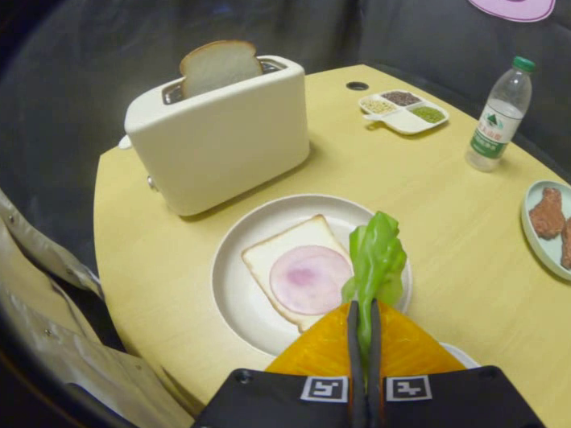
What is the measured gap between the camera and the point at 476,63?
431 millimetres

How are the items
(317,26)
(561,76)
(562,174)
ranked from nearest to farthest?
(561,76) → (562,174) → (317,26)

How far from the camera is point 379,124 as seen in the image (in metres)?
0.458

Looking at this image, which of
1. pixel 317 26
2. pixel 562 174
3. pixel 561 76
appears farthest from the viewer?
pixel 317 26

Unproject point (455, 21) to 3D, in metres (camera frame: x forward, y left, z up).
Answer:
(0.392, -0.375, 0.582)

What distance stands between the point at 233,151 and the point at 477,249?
0.336 metres

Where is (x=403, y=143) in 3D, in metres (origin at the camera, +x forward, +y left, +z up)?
(0.414, -0.202, 0.144)

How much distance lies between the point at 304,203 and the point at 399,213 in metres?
0.128

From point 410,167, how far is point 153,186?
0.433 metres

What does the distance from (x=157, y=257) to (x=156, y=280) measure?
3.8 cm

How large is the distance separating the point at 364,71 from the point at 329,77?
0.408 feet

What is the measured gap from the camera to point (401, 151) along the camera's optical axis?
0.401 metres

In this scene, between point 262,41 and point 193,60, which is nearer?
point 193,60

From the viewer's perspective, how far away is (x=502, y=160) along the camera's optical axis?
14.00 inches

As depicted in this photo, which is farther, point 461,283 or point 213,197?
point 213,197

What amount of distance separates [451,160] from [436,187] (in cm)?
8.8

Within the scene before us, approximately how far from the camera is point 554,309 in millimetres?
180

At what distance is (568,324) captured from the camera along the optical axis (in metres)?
0.157

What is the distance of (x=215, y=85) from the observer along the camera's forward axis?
10.84 inches

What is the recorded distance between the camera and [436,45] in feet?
1.624

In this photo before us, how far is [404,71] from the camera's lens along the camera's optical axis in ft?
2.138

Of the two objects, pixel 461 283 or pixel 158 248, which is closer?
pixel 461 283

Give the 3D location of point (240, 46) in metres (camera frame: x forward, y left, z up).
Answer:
(0.252, 0.073, 0.221)
